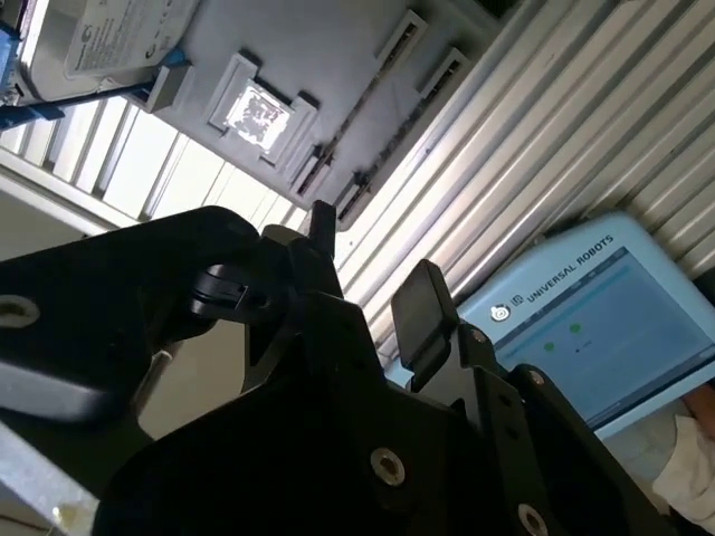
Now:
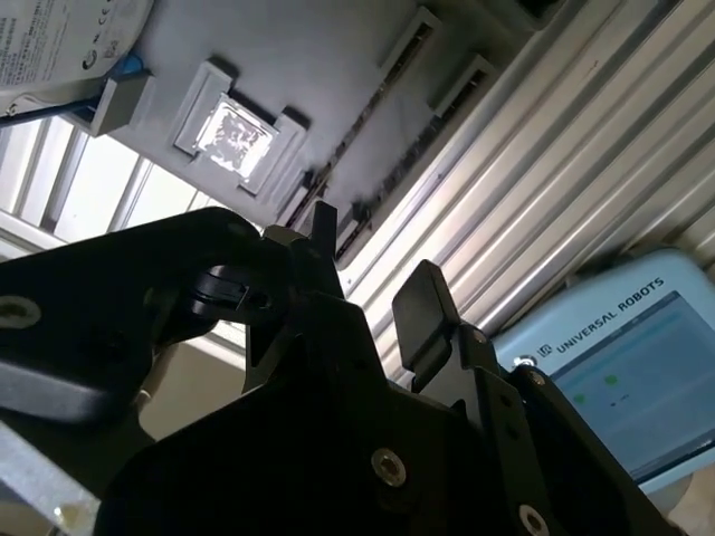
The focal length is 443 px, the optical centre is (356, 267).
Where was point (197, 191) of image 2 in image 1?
[225, 162]
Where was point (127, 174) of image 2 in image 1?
[168, 146]
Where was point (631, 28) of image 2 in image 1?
[580, 27]
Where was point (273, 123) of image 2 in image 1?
[289, 104]
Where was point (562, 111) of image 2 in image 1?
[527, 95]
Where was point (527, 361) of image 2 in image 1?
[502, 309]
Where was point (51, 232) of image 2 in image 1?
[101, 199]
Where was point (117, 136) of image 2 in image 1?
[160, 115]
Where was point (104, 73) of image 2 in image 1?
[158, 62]
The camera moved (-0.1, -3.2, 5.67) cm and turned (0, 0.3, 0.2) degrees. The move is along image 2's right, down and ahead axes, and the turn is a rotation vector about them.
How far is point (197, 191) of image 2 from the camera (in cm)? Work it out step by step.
In image 1: (225, 162)
Lens distortion: small
With the camera's turn undone = (225, 162) rotated by (0, -0.3, -0.2) degrees = (222, 162)
Disparity in y = 162 - 191 = -29 px
Pixels from centre = 162 - 267 = -105 px
Depth = (focal length * move down - pixels from centre * move ahead) / disparity = (443 * (-3.2) - (-105) * 5.67) / (-29) = (-1417.6 - (-595.35)) / (-29) = -822.25 / (-29) = 28.4 cm
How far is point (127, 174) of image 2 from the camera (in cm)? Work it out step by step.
In image 1: (168, 146)
Lens distortion: small
With the camera's turn undone = (168, 146) rotated by (0, -0.3, -0.2) degrees = (165, 146)
Disparity in x = 165 - 127 = 38 px
Pixels from centre = 165 - 356 = -191 px
Depth = (focal length * move right - pixels from centre * move ahead) / disparity = (443 * (-0.1) - (-191) * 5.67) / 38 = (-44.3 - (-1082.97)) / 38 = 1038.67 / 38 = 27.3 cm
